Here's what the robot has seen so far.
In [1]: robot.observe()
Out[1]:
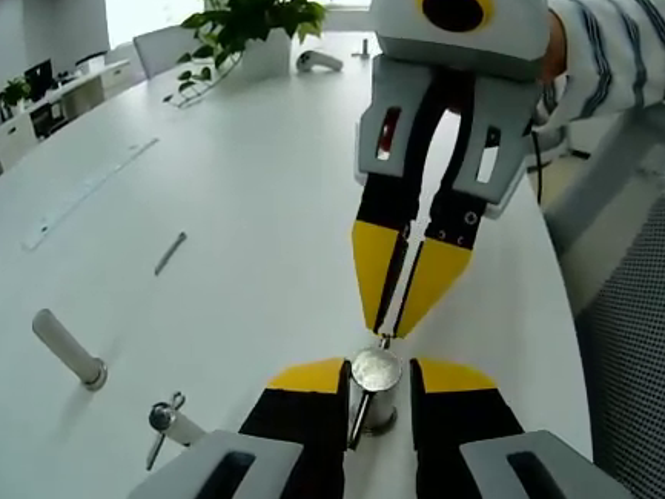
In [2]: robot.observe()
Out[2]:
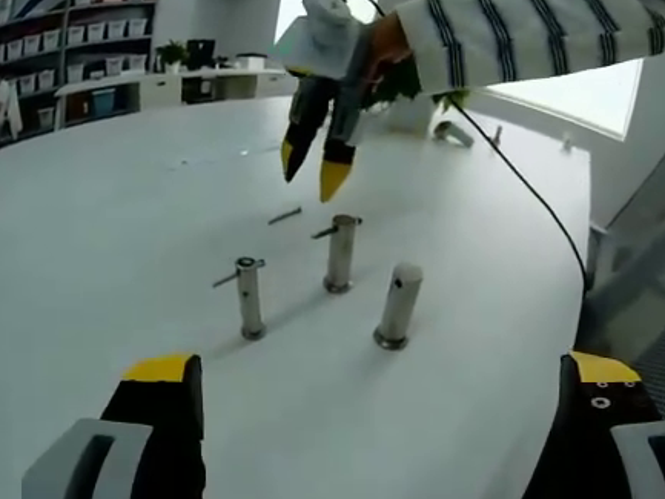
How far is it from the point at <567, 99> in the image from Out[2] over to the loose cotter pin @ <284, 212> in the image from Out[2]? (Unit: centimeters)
I'd say 244.4 centimeters.

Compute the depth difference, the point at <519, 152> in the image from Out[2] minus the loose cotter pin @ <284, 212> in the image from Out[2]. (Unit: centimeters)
The point at <519, 152> in the image from Out[2] sits 52.5 centimeters further back.

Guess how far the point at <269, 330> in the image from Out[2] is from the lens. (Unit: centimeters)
Close to 23.6 centimeters.

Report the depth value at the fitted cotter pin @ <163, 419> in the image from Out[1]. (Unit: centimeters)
The fitted cotter pin @ <163, 419> in the image from Out[1] sits about 10.6 centimeters away.

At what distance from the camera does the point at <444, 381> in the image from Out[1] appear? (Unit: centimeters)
9.0 centimeters or so.

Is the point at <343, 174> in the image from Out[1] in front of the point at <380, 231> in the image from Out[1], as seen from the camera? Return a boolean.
False

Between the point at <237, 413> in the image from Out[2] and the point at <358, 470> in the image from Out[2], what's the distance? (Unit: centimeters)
My estimate is 7.8 centimeters.

